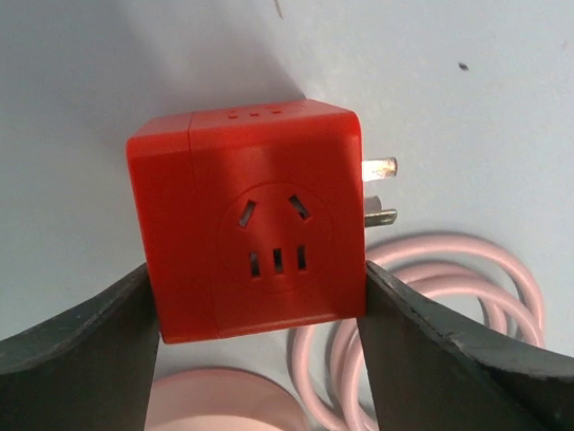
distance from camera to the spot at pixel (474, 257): 19.8 cm
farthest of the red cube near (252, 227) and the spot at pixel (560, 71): the spot at pixel (560, 71)
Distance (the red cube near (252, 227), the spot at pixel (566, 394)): 7.9 cm
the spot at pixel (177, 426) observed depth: 16.8 cm
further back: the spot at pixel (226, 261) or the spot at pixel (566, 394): the spot at pixel (226, 261)
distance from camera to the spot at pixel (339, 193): 11.7 cm
